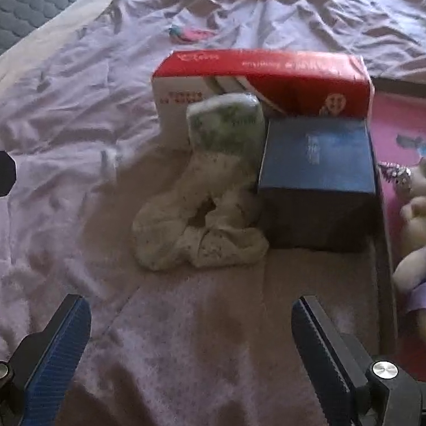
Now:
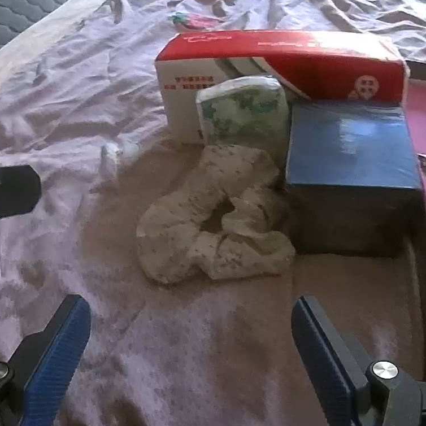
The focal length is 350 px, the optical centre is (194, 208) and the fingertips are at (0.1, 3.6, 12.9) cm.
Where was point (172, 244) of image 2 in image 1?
[162, 237]
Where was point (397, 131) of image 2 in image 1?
[359, 143]
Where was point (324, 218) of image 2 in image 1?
[292, 217]
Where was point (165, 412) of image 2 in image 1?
[153, 378]
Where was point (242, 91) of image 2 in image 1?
[225, 106]
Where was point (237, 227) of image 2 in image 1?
[218, 223]
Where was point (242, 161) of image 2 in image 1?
[224, 167]
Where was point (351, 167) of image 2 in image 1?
[316, 174]
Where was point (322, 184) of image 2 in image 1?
[291, 188]
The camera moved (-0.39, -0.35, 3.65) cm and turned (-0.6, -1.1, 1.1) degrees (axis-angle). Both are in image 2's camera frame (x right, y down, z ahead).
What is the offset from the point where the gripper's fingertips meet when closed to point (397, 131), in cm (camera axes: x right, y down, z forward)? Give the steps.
Same point in image 1: (359, 143)
Lens distortion: too large to triangulate
Depth ≈ 17.5 cm
Right of the camera ≈ 11.8 cm
Down from the camera ≈ -4.5 cm
Offset = (right, down, depth) - fingertips = (11.8, -4.5, 17.5) - (0.1, 3.6, 12.9) = (11.7, -8.1, 4.6) cm
Would the fingertips close on that exact spot? no
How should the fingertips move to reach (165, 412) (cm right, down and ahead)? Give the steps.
Same point in image 1: (153, 378)
Lens distortion: too large to triangulate
Depth ≈ 15.6 cm
Right of the camera ≈ -1.5 cm
Down from the camera ≈ 10.4 cm
Offset = (right, down, depth) - fingertips = (-1.5, 10.4, 15.6) - (0.1, 3.6, 12.9) = (-1.6, 6.8, 2.7) cm
Would the fingertips close on that exact spot? no
